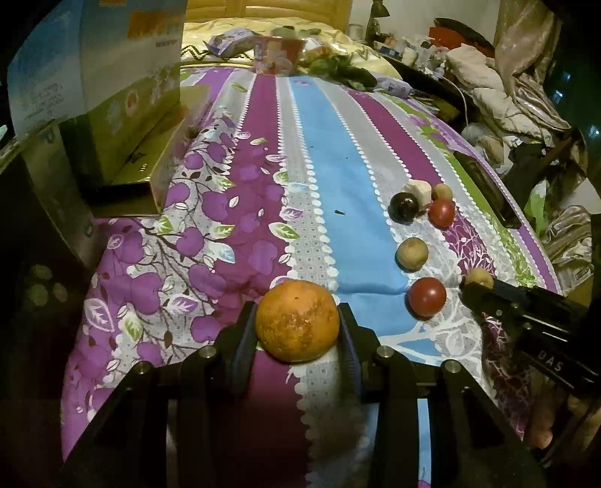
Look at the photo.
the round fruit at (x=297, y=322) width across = 0.039 m
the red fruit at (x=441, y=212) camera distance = 0.184 m
